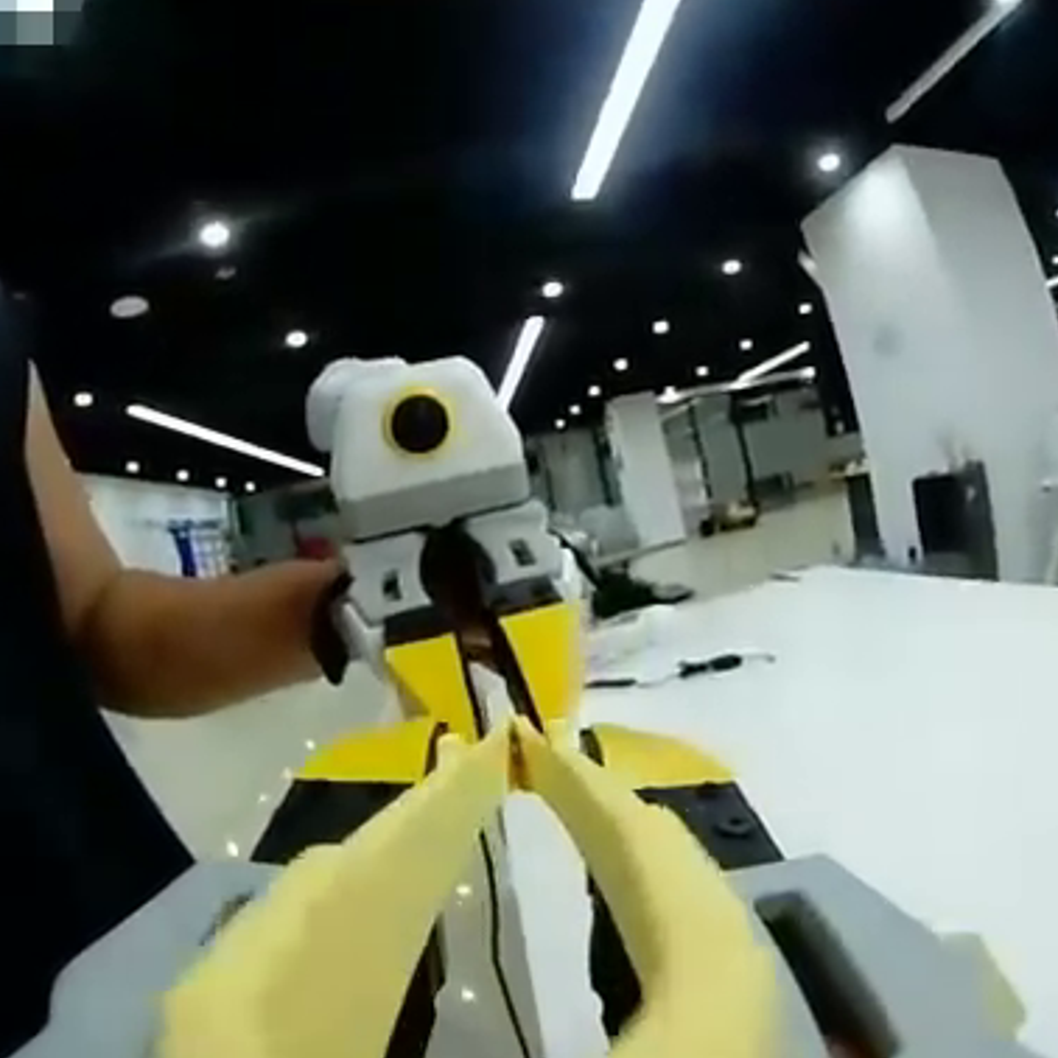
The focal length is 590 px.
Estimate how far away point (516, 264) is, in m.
3.708
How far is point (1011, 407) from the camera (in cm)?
215.2
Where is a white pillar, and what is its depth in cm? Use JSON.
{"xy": [631, 418], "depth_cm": 591.4}
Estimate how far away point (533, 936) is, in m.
0.465
